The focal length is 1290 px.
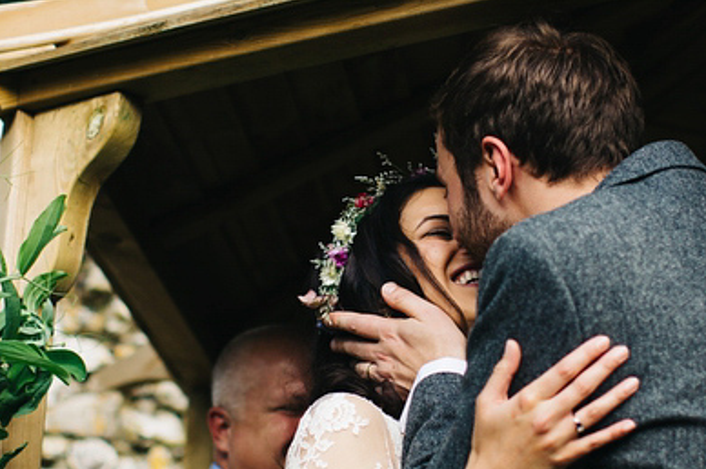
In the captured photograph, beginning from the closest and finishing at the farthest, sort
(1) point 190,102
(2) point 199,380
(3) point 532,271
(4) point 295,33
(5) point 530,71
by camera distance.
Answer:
1. (3) point 532,271
2. (5) point 530,71
3. (4) point 295,33
4. (1) point 190,102
5. (2) point 199,380

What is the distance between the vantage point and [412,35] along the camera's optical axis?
254 centimetres

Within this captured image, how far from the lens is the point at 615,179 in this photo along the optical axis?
6.45ft

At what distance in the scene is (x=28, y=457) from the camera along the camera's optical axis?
2.57 m

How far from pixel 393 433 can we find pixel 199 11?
91 cm

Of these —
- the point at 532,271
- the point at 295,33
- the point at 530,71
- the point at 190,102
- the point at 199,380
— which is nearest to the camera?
the point at 532,271

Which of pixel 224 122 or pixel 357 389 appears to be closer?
pixel 357 389

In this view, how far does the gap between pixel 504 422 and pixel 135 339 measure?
5345mm

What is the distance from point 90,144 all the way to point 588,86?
107 cm

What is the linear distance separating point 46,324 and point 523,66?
3.16 ft

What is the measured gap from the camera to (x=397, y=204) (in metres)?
2.60

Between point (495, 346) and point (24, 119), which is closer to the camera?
point (495, 346)

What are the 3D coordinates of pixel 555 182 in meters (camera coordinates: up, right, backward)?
(0.09, 0.33, -2.12)

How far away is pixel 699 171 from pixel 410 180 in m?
0.79

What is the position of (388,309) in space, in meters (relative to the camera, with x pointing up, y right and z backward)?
(-0.14, 0.07, -2.44)

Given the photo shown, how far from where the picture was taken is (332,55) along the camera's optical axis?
2.61m

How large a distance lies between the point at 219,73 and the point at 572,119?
85 centimetres

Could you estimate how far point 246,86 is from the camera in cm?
326

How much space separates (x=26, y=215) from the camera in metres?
2.64

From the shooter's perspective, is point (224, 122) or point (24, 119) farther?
point (224, 122)

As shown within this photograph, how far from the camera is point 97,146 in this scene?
266 centimetres

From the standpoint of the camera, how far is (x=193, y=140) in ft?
11.3

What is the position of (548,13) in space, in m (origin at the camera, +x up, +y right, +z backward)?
(0.43, 0.38, -2.48)
